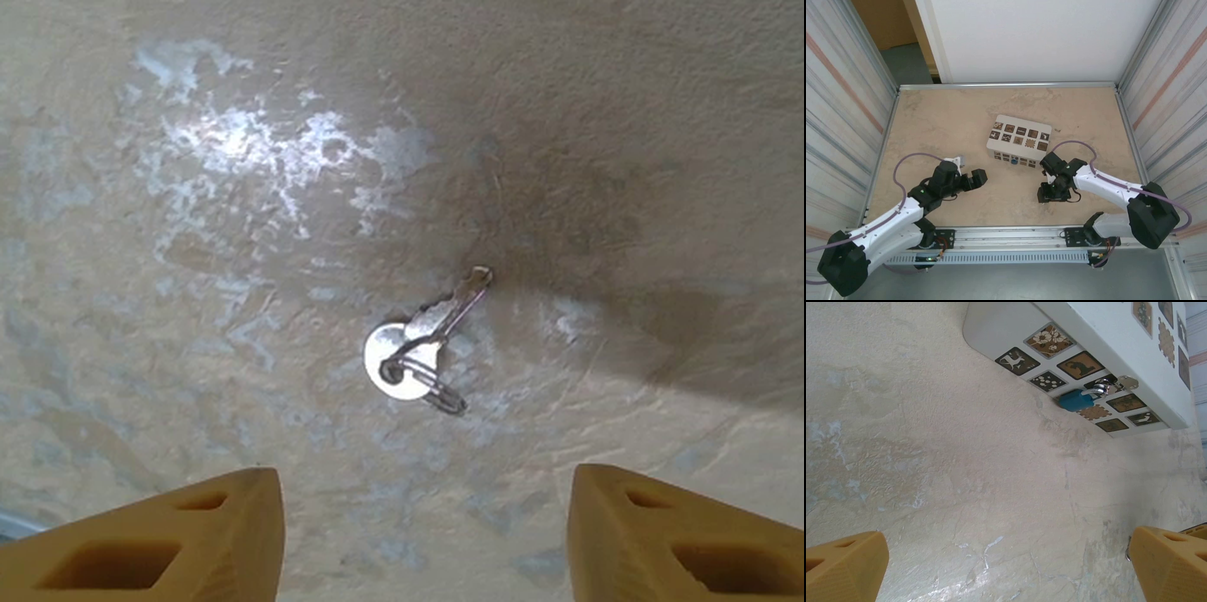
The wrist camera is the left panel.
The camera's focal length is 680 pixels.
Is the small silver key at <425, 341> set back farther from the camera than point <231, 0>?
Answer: yes
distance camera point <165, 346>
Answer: Depth: 14 centimeters.
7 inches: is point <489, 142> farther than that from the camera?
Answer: no
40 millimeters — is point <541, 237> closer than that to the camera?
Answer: no
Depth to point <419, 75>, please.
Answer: That's 9 centimeters.
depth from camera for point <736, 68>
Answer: 8 centimeters, roughly.
